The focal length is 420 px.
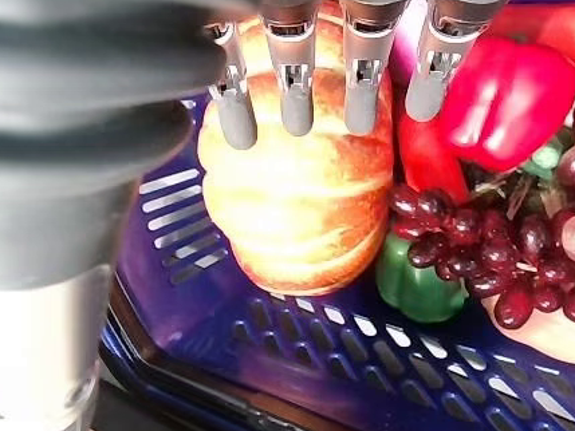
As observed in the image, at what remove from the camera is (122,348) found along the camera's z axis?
305 mm

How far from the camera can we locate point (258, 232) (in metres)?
0.27

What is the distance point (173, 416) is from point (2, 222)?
0.25 m

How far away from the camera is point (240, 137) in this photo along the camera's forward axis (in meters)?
0.18

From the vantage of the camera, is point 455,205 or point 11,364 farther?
point 455,205

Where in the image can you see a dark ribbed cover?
(77, 7)

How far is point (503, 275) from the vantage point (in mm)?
282

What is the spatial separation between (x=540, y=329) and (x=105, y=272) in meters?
0.31

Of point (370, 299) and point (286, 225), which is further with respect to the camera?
point (370, 299)

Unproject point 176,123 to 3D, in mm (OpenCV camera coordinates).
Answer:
(-17, -14, 68)

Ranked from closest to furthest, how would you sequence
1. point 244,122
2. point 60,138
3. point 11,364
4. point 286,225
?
point 60,138 < point 11,364 < point 244,122 < point 286,225

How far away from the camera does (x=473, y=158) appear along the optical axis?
0.920 ft

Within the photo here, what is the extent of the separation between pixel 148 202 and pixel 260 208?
0.10 metres

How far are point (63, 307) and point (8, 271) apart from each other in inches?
0.91

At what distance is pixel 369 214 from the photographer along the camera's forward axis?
0.907 feet

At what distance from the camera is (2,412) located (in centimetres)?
11.1

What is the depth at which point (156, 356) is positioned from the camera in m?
0.32

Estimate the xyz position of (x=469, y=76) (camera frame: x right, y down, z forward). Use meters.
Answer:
(0.117, -0.089, 0.264)
